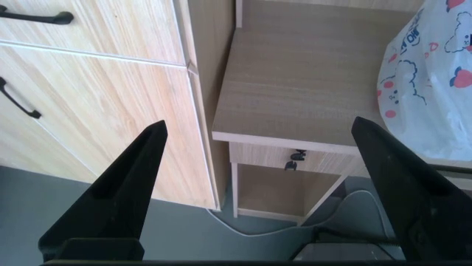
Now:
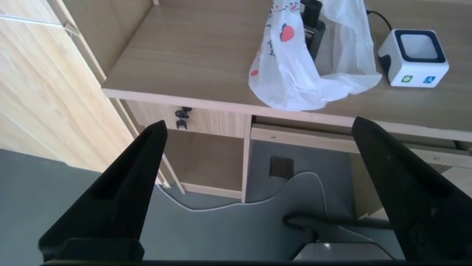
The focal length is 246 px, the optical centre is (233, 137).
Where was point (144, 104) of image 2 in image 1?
[250, 145]
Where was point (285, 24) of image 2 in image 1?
[459, 68]
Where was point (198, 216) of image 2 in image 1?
[253, 242]
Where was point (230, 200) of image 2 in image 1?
[285, 224]
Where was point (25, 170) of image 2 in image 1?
[63, 194]
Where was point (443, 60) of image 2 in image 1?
out of view
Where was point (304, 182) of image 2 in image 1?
[359, 201]
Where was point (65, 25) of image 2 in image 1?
[188, 66]
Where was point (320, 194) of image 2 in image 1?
[377, 215]
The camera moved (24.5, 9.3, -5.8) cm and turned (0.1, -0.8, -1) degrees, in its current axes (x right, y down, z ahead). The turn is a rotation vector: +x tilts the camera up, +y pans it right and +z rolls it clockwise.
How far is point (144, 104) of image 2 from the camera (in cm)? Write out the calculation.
In image 1: (250, 145)
Lens distortion: small
With the camera's turn undone = (250, 145) rotated by (-0.1, 0.8, 1) degrees = (253, 146)
Disparity in x = 253 - 144 = 109 px
Pixels from centre = 253 - 233 = 20 px
Depth = (focal length × move right - pixels from centre × move ahead) / disparity = (246 × 24.5 - 20 × (-5.8)) / 109 = (6027 - (-116)) / 109 = 6143 / 109 = 56.4 cm
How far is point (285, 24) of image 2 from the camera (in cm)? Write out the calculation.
In image 1: (459, 68)
Lens distortion: small
With the camera's turn undone = (459, 68) rotated by (-0.1, 0.8, 1) degrees = (466, 72)
Disparity in x = 466 - 285 = 181 px
Pixels from centre = 466 - 233 = 233 px
Depth = (focal length × move right - pixels from centre × move ahead) / disparity = (246 × 24.5 - 233 × (-5.8)) / 181 = (6027 - (-1351.4)) / 181 = 7378.4 / 181 = 40.8 cm
